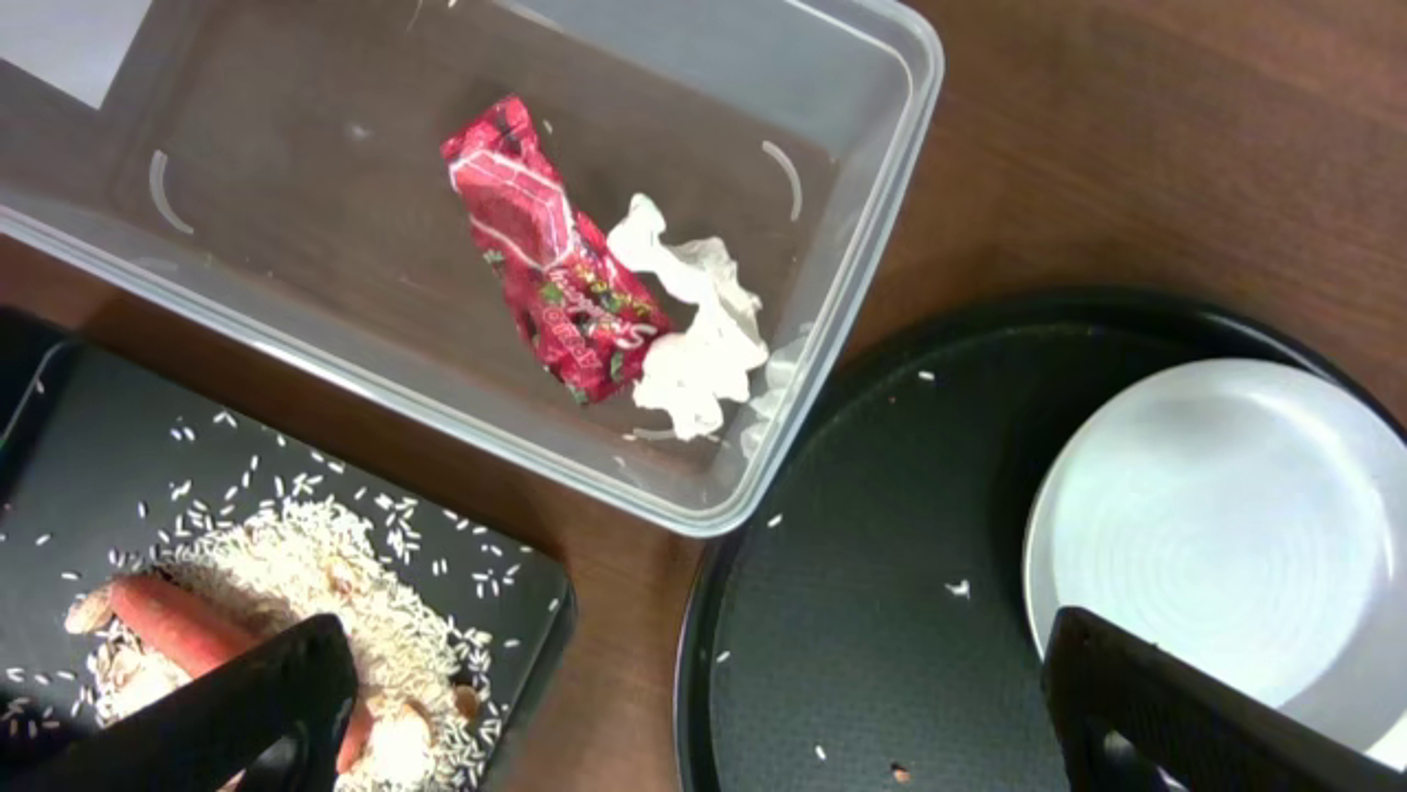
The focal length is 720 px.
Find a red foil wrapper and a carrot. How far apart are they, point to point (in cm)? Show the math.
Red foil wrapper: at (588, 315), depth ≈ 31.3 cm
Carrot: at (172, 619), depth ≈ 29.1 cm
Gap across the image ≈ 21.1 cm
Depth gap = 31.3 - 29.1 = 2.2 cm
Straight-line distance = √(gap across the image² + depth gap²) = √(21.1² + 2.2²) = 21.2 cm
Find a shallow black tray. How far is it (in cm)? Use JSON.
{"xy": [882, 669], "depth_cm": 31.8}
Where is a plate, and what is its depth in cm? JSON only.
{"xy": [1219, 515], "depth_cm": 32.6}
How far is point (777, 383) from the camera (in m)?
0.251
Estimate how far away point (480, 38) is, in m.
0.324
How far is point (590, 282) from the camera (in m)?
0.313
